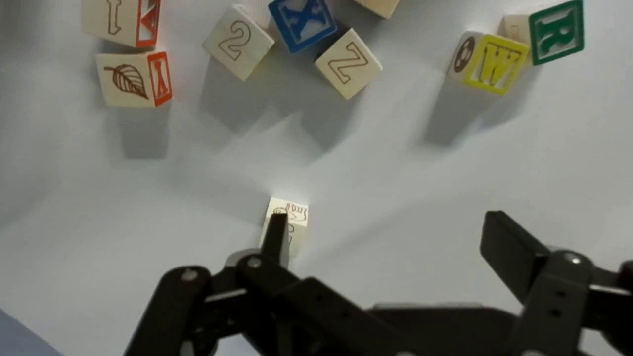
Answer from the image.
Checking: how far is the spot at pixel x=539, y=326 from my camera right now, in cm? It's roughly 7.8cm from the lens.
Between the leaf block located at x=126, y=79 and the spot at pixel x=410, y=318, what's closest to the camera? Going with the spot at pixel x=410, y=318.
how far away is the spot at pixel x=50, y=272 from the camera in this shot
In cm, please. Approximately 31.6cm.
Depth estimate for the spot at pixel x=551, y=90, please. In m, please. The spot at pixel x=551, y=90 sits about 0.246m away.
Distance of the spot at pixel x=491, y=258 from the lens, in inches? Approximately 6.0in.
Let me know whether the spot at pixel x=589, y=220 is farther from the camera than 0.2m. Yes.
